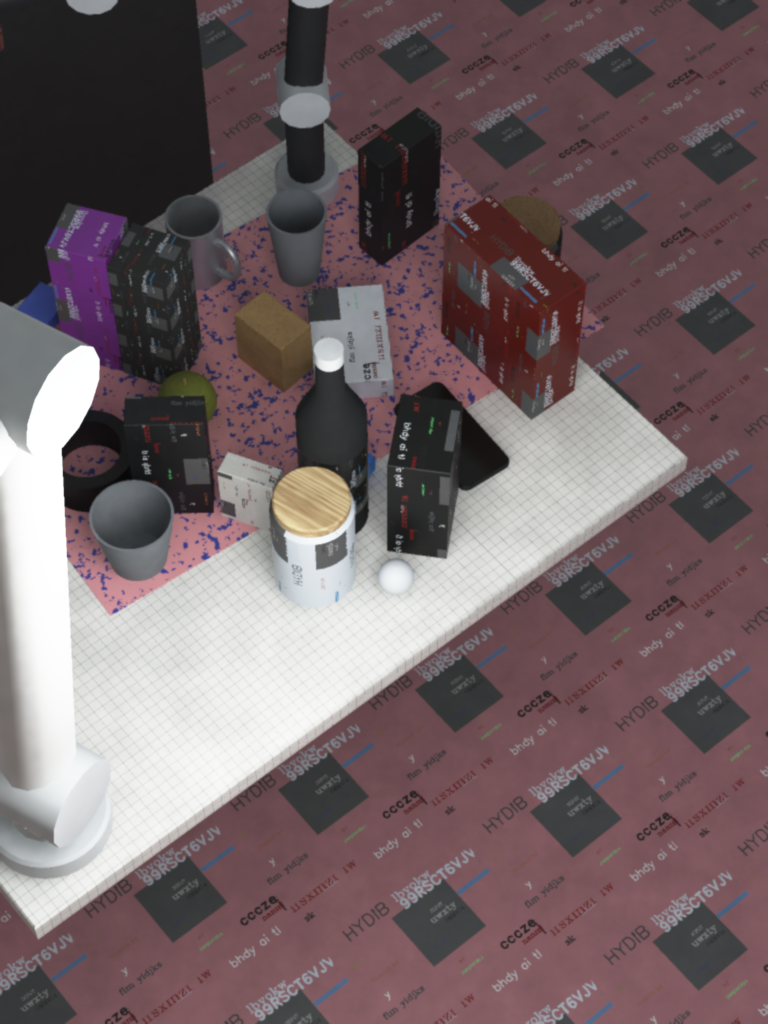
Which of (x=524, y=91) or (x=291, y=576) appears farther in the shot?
(x=524, y=91)

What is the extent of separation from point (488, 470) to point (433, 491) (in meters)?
0.176

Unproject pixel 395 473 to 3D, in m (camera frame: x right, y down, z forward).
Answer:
(0.012, -0.040, 2.428)

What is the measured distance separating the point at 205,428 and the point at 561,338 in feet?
1.345

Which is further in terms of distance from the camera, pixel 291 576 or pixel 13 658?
pixel 291 576

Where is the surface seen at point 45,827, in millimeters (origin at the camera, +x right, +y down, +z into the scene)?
(-329, 306, 2250)

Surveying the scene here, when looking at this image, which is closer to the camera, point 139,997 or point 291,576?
point 291,576

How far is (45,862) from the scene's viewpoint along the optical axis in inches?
91.35

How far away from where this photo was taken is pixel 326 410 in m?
2.387

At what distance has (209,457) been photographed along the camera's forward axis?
2.527m

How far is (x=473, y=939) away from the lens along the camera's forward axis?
2.991m

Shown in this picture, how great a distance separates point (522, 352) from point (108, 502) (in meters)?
0.486

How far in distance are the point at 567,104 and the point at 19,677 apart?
6.445ft

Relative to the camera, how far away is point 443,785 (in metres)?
3.111

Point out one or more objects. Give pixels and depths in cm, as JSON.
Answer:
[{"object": "box", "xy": [399, 186], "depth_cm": 268.5}]

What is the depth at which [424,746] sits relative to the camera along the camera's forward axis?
3143 millimetres

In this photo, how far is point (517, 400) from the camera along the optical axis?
8.708 feet

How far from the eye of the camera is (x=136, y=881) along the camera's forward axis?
3.036 meters
